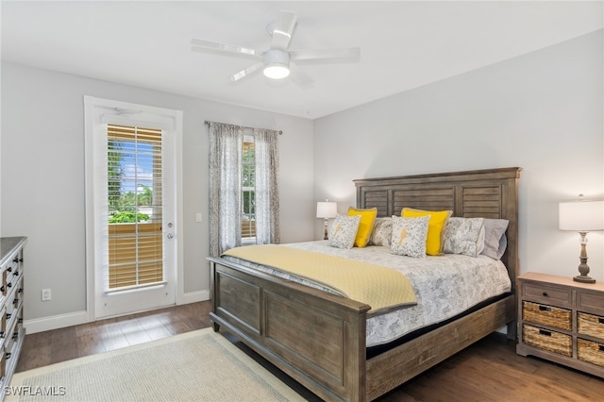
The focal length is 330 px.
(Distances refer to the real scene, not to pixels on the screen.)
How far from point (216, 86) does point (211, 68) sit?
54cm

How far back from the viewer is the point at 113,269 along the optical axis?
12.6ft

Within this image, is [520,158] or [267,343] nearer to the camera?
[267,343]

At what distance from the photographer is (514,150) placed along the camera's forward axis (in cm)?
325

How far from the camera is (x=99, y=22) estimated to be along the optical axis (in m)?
2.54

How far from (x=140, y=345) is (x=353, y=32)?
332 centimetres

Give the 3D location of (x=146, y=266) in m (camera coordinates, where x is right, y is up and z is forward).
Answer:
(-1.89, -0.80, 4.07)

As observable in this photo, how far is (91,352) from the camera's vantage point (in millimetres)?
2945

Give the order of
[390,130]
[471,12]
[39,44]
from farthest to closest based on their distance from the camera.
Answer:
1. [390,130]
2. [39,44]
3. [471,12]

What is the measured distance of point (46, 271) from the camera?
11.3 ft

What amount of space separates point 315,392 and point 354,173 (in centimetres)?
334

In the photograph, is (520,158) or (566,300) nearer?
(566,300)

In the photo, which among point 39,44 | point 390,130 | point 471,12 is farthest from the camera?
point 390,130

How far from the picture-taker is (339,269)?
241 cm

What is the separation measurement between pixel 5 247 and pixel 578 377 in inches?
175

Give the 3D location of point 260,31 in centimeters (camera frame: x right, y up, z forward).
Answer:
(-33, 136, 269)

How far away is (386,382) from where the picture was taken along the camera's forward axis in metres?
2.03

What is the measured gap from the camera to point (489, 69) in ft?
11.1

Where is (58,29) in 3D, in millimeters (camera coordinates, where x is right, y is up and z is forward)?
(-1926, 1357, 2648)

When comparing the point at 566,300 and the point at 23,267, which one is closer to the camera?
the point at 566,300

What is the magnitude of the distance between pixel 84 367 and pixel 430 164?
155 inches

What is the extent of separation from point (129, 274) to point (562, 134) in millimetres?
4687

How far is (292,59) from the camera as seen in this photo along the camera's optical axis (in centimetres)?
264
